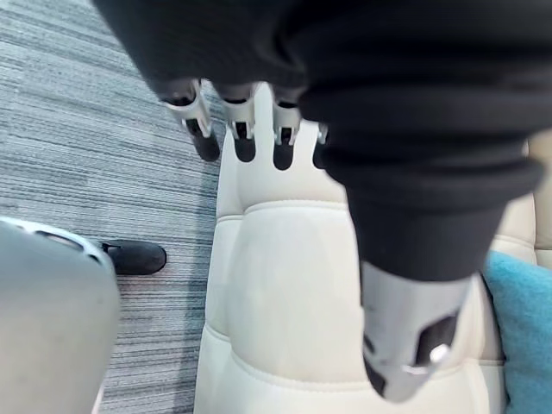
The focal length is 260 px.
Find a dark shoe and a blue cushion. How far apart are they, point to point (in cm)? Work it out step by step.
Dark shoe: pixel (133, 256), depth ≈ 49.8 cm
Blue cushion: pixel (520, 285), depth ≈ 35.8 cm
Gap across the image ≈ 61.4 cm
Depth gap = 49.8 - 35.8 = 14.0 cm
Straight-line distance = √(gap across the image² + depth gap²) = √(61.4² + 14.0²) = 63.0 cm
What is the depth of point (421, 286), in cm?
6.0
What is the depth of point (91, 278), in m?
0.18
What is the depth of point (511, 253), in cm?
39.7
